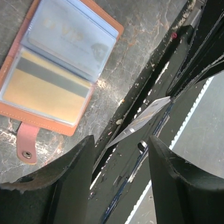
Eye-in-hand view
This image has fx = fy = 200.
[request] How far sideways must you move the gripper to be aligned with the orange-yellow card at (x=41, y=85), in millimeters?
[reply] Left by 87mm
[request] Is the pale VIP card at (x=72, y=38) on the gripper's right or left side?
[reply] Left
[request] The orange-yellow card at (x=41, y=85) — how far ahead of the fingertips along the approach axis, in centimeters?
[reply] Approx. 8cm
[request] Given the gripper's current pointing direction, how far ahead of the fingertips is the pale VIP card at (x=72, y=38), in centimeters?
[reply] Approx. 13cm
